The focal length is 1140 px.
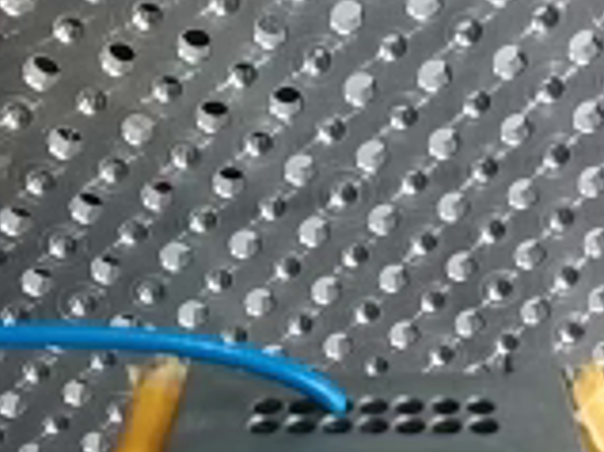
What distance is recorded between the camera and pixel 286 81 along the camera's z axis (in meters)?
0.303

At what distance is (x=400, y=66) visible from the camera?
0.301 metres

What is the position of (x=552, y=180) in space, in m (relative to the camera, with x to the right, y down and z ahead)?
(0.070, -0.013, 0.318)

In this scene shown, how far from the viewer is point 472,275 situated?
33.2 cm

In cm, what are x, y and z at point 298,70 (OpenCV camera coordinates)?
(-0.1, -4.1, 30.1)

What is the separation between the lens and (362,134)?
0.311 meters

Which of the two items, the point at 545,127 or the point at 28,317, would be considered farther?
the point at 28,317

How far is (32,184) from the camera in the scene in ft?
1.038

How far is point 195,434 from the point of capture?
0.116m

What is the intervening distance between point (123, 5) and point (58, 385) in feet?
0.397

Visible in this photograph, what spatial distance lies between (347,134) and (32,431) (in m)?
0.137

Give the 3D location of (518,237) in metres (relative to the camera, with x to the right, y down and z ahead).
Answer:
(0.062, 0.003, 0.327)

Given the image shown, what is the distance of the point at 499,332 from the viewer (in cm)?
34.2

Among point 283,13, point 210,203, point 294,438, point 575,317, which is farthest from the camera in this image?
point 575,317

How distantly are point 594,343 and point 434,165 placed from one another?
80mm

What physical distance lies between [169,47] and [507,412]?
0.655 ft

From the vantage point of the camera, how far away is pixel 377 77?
0.303 meters

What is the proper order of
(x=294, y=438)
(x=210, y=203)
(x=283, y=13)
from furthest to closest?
(x=210, y=203), (x=283, y=13), (x=294, y=438)

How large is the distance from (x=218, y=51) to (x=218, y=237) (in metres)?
0.055

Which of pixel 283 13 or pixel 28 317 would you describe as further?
pixel 28 317

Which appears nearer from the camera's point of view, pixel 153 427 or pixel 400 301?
pixel 153 427

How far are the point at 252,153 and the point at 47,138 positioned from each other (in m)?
0.055

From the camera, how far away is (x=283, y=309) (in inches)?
13.24
